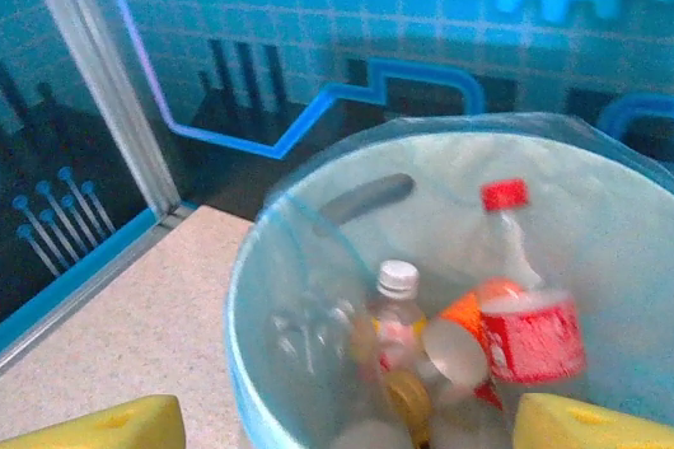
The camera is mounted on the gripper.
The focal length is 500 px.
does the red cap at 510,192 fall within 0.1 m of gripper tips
nope
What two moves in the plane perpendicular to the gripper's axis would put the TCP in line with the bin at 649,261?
right 0.178 m, down 0.070 m
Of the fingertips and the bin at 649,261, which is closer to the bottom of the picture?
the fingertips
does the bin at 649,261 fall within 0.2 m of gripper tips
nope
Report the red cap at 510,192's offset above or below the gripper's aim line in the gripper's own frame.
down 0.048 m
